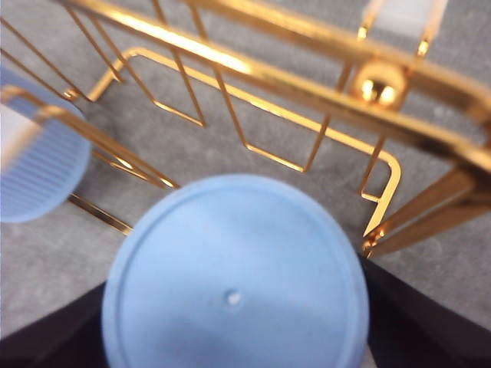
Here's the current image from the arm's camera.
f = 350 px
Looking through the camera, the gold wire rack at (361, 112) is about 5.9 centimeters away.
